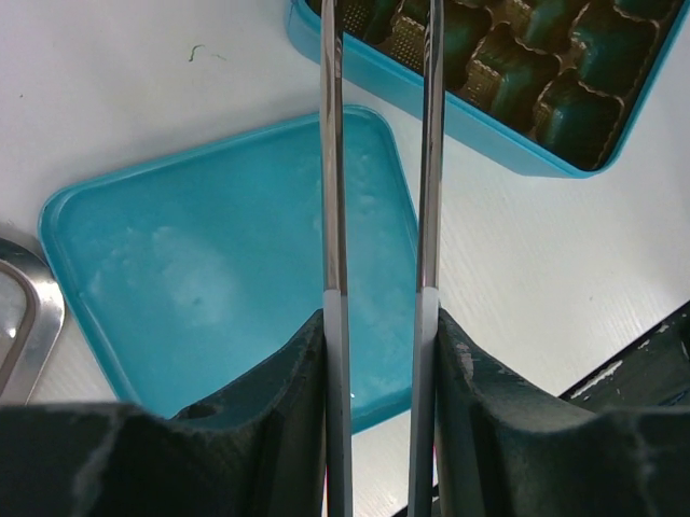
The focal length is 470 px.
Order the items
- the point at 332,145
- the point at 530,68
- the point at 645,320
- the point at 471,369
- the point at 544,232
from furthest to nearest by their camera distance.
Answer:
1. the point at 645,320
2. the point at 544,232
3. the point at 530,68
4. the point at 332,145
5. the point at 471,369

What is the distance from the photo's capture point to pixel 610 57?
0.798 feet

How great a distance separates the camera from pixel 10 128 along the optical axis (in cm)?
23.7

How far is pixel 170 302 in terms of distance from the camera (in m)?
0.26

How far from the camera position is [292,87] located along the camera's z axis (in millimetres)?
254

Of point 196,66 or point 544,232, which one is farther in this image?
point 544,232

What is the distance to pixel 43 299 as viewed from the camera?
0.24m

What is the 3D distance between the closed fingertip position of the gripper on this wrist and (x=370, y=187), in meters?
0.13

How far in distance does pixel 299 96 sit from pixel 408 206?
0.283 feet

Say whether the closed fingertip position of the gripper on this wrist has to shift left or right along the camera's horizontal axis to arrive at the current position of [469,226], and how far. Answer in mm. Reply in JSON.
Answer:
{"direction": "right", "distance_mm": 66}

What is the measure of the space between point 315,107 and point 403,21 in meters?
0.07

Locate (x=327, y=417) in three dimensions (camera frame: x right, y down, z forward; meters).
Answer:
(-0.004, 0.040, 0.118)

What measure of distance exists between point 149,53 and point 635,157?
0.986 feet

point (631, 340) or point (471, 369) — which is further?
point (631, 340)

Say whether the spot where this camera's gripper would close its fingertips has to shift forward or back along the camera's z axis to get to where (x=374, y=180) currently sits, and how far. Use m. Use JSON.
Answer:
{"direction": "forward", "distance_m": 0.120}

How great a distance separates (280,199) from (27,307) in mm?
139

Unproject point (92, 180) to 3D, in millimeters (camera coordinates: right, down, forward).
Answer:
(-124, -39, 241)

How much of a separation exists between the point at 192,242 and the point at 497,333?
0.20 metres

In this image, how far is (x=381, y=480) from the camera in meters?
0.31

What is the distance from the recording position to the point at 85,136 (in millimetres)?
243

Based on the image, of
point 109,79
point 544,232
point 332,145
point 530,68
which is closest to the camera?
point 332,145

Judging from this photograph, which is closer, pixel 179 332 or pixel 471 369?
pixel 471 369

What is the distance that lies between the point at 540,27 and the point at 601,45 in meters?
0.04

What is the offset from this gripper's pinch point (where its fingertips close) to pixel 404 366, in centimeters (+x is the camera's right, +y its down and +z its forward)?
(2.7, 5.0, 14.6)

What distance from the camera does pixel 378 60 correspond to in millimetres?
208

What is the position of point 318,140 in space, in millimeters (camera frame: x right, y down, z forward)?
(-14, -65, 259)

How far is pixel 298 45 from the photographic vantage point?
244 mm
